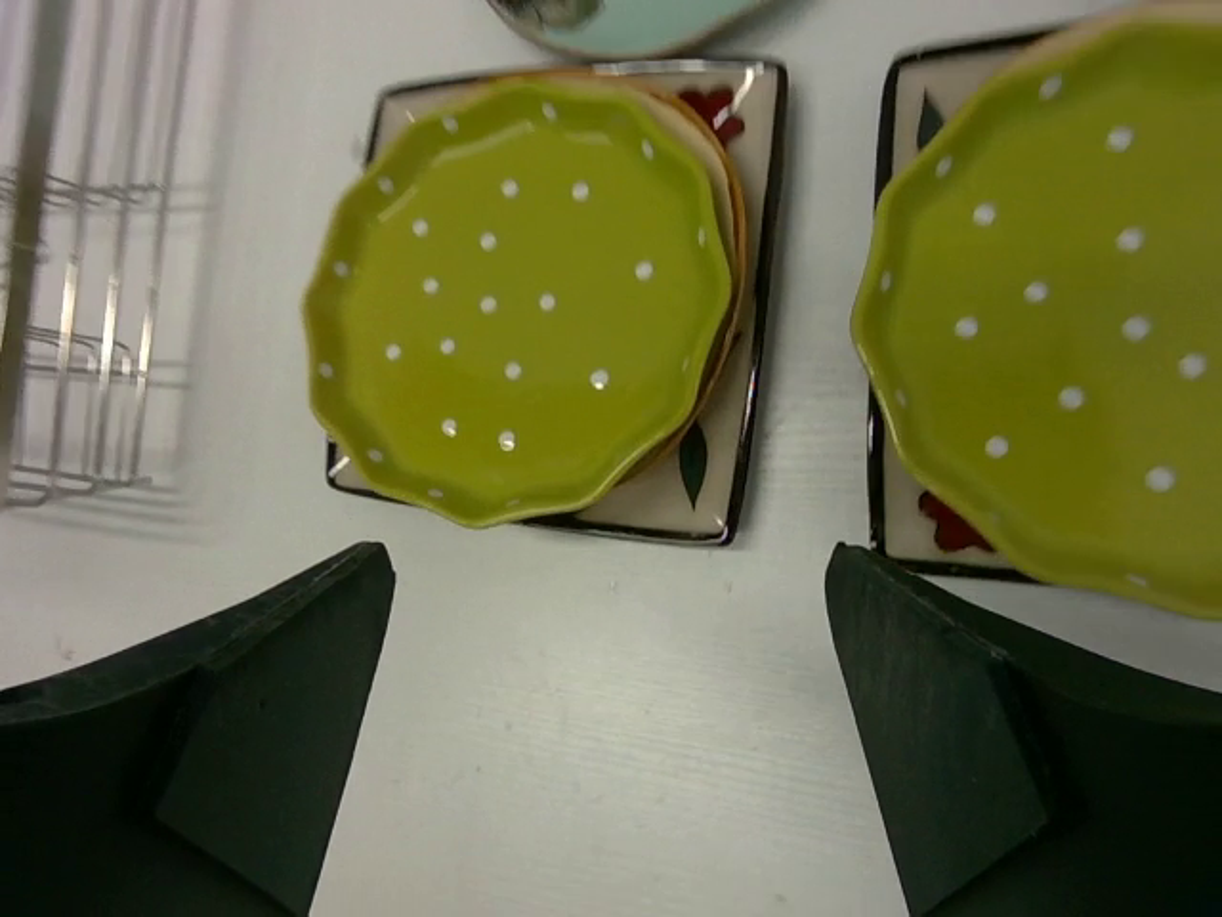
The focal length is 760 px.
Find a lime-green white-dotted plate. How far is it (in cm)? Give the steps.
Pixel: (1037, 316)
Endpoints: (1036, 65), (1036, 575)
Size in the image = 575 - 65 = 510 px
Actual size ~ 17.4 cm
Depth = focal length * actual size / size in the image = 760 * 17.4 / 510 = 25.9 cm
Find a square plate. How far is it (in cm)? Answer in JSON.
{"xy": [684, 501], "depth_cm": 31.8}
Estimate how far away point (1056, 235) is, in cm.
25.7
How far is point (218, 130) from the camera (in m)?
0.448
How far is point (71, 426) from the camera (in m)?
0.473
